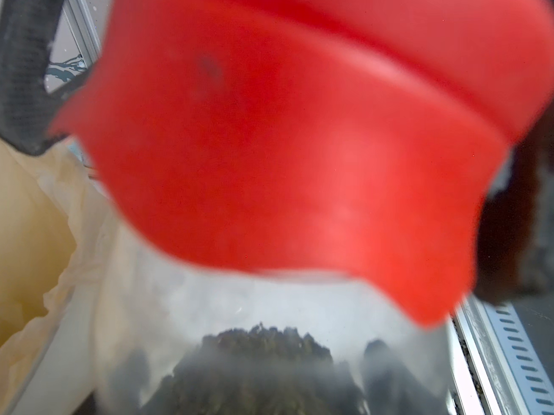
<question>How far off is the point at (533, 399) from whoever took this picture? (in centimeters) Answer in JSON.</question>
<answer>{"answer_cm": 38}</answer>
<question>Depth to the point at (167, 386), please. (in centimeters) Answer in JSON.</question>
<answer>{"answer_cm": 8}</answer>
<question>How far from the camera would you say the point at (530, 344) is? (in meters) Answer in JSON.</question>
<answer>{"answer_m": 0.42}</answer>
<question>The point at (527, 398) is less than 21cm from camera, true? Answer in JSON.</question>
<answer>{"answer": false}</answer>
